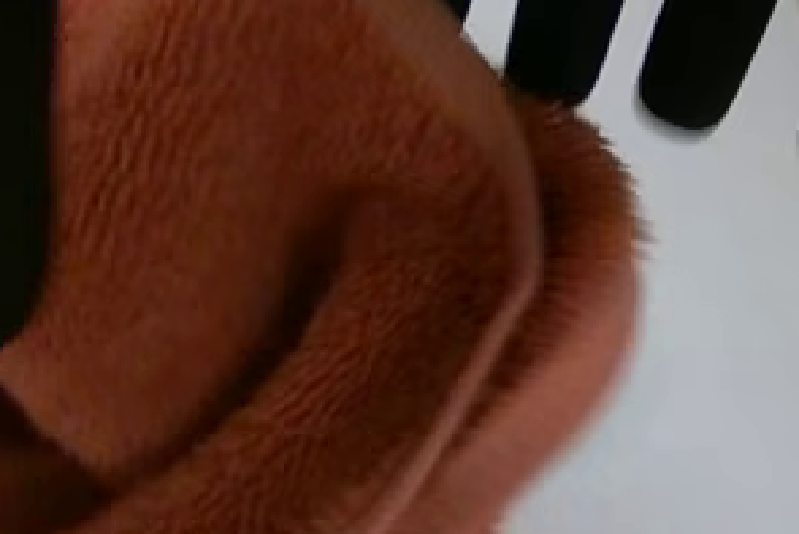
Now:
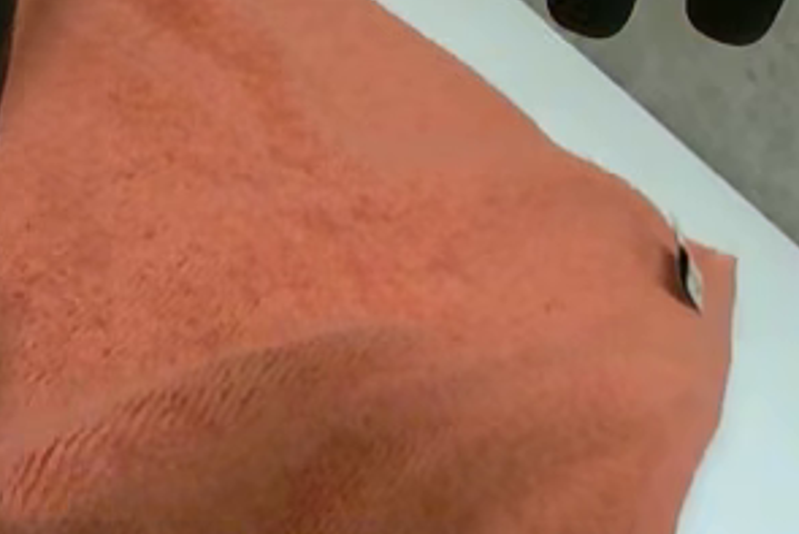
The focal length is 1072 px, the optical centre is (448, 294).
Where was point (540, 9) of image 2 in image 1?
out of view
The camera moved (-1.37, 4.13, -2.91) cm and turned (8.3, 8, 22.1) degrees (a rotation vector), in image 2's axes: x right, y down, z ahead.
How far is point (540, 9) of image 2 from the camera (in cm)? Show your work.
Same point in image 1: out of view, so can't triangulate
Estimated depth ≈ 67.4 cm
